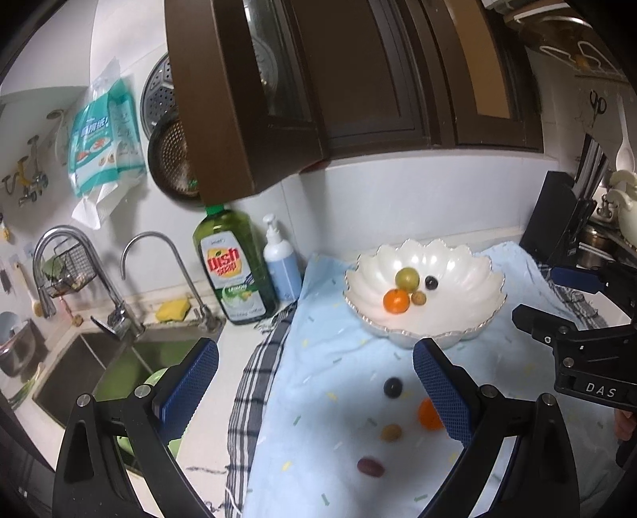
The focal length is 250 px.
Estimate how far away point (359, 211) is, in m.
0.481
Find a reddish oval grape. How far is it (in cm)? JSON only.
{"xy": [370, 466], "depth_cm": 19.2}
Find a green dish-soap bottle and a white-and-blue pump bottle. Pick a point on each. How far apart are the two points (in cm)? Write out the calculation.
Green dish-soap bottle: at (233, 271), depth ≈ 41.6 cm
White-and-blue pump bottle: at (281, 265), depth ≈ 45.6 cm
Offset across the image ≈ 8.1 cm
Depth offset = 45.6 - 41.6 = 4.0 cm
Distance = √(offset across the image² + depth offset²) = √(8.1² + 4.0²) = 9.0 cm
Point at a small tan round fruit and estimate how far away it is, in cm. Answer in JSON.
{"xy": [391, 432], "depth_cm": 22.0}
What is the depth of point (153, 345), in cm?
51.7
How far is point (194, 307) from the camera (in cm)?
57.1
